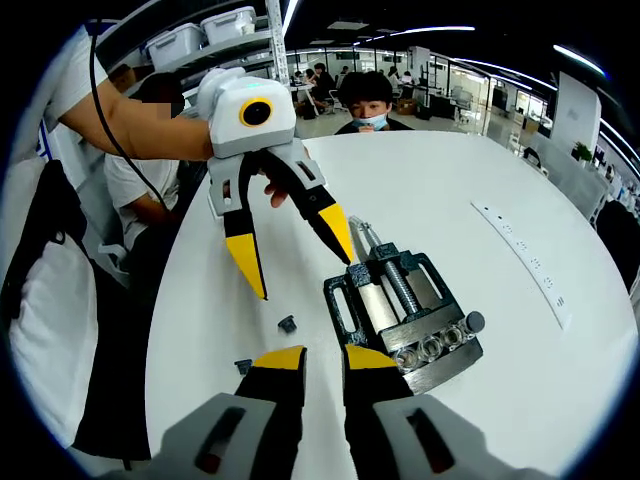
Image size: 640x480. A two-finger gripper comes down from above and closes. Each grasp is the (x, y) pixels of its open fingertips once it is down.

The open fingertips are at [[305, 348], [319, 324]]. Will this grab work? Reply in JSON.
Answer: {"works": false, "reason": "misses"}

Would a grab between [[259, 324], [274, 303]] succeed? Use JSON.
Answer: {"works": false, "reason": "misses"}

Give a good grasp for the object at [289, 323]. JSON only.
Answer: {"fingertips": [[273, 335], [304, 317]]}

